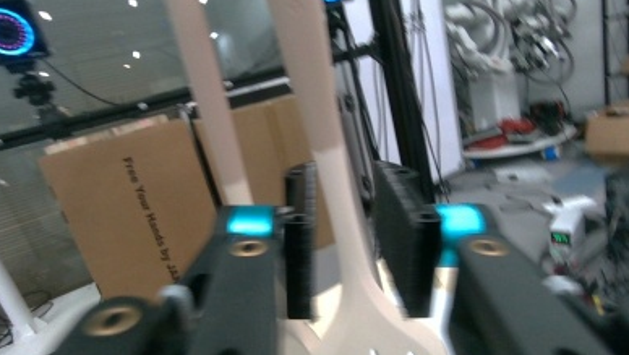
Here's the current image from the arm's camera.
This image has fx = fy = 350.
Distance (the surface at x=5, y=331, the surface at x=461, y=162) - 2.9 meters.
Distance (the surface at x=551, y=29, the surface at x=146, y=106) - 2.7 meters.
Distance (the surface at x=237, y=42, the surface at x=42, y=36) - 1.9 meters.
